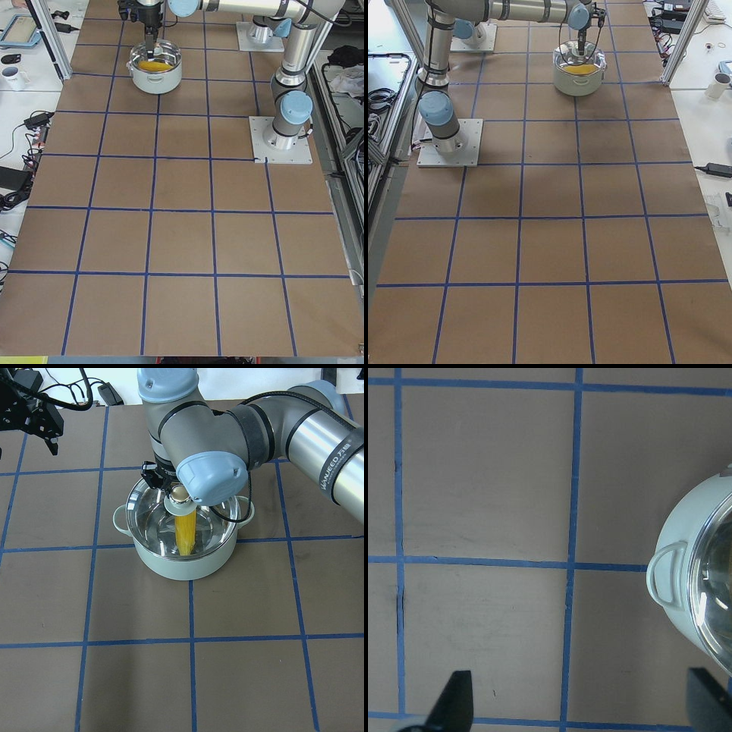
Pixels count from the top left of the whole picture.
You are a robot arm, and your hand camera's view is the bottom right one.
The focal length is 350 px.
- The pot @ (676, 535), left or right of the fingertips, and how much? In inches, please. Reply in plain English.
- Compared with the fingertips, the pot @ (676, 535) sits off to the side by 5.2 in right.
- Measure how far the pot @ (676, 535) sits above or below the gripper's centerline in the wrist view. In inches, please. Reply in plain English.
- In the eye-in-hand camera, the up/down gap between the gripper's aim and the pot @ (676, 535) is 2.0 in up.
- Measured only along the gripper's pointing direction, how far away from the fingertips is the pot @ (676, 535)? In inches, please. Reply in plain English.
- Along where the gripper points, the separation between its tips and the pot @ (676, 535) is 9.6 in.
